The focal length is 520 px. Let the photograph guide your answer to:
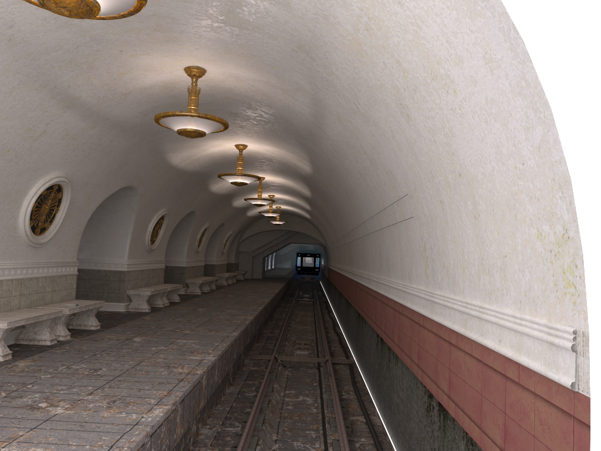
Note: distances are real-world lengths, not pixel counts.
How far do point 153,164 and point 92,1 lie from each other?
26.0 ft

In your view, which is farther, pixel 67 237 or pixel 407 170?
pixel 67 237

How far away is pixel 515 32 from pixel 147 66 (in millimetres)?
5685

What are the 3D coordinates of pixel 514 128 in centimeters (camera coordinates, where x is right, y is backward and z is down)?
(107, -260, -49)

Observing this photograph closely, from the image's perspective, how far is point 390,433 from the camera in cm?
755

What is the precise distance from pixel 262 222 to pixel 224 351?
23.2 m

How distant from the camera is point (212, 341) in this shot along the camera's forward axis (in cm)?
882

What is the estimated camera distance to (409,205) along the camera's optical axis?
18.0 feet

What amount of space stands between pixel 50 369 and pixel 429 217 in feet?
15.8

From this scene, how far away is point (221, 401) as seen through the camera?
8880 mm

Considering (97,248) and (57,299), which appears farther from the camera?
(97,248)

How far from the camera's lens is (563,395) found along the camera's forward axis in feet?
7.76

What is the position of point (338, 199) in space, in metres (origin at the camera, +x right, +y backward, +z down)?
(0.89, -12.25, -0.60)

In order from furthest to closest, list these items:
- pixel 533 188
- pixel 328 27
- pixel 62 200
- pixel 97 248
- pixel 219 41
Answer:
1. pixel 97 248
2. pixel 62 200
3. pixel 219 41
4. pixel 328 27
5. pixel 533 188

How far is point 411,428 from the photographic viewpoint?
19.9ft

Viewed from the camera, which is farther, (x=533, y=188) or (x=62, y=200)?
(x=62, y=200)

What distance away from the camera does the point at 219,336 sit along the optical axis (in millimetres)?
9412

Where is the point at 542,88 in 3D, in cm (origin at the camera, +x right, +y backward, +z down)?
(103, -223, -59)

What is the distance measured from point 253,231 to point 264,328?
13.8 metres

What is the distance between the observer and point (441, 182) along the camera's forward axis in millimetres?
4093

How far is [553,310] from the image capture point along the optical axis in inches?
97.1

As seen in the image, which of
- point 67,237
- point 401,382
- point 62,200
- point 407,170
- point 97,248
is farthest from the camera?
point 97,248

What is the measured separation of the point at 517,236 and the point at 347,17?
217 cm
